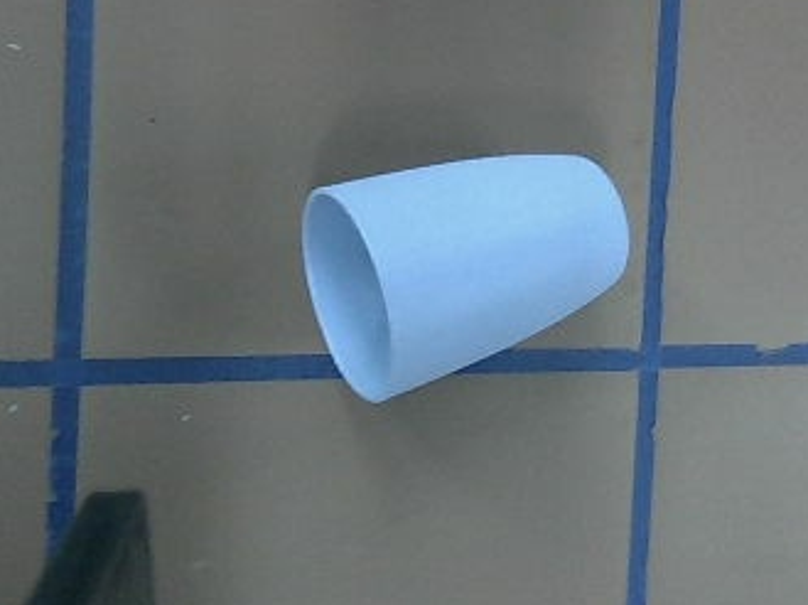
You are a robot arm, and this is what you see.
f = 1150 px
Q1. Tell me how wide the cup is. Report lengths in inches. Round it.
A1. 3 inches

